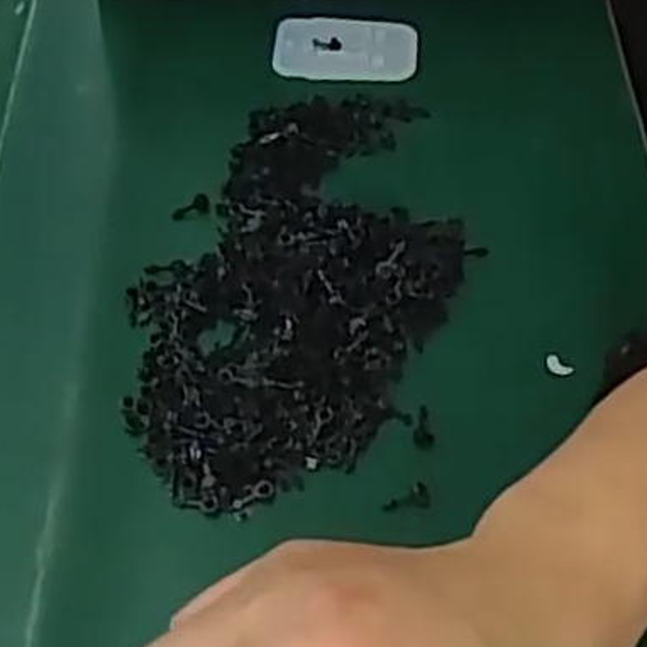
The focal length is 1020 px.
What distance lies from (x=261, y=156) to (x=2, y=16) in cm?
18.1

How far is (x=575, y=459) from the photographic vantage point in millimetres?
278

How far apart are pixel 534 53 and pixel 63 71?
233mm

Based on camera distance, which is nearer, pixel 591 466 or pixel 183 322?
pixel 591 466

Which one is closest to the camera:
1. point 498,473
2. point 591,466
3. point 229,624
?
point 229,624

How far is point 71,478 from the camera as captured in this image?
1.183ft

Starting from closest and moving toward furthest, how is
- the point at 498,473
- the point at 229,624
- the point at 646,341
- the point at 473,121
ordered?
the point at 229,624 → the point at 646,341 → the point at 498,473 → the point at 473,121

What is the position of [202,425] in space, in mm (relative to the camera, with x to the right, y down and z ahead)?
(-46, 39, 378)

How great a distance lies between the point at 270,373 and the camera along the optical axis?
1.283 ft

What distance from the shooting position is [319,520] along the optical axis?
1.192 ft

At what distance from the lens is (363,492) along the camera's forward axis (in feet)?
1.208

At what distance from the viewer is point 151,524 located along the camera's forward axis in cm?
35.7

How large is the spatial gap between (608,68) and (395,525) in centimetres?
26.6

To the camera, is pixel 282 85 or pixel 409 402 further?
pixel 282 85

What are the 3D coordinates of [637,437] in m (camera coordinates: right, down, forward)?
(0.084, 0.031, 0.279)

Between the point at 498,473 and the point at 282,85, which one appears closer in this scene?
the point at 498,473

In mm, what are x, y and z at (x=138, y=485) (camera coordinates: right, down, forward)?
(-68, 59, 365)

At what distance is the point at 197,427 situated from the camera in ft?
1.240

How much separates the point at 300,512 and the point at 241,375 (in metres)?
0.061

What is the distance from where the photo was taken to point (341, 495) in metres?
0.368

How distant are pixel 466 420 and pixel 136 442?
125 millimetres

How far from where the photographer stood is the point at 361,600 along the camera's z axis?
0.218m

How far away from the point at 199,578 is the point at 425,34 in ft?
1.006
